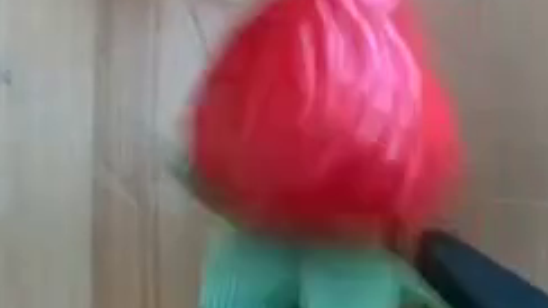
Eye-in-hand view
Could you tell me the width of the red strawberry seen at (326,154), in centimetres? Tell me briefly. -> The breadth of the red strawberry seen at (326,154) is about 3.4 cm.
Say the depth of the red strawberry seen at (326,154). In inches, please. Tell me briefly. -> Looking through the camera, the red strawberry seen at (326,154) is about 3.6 in away.
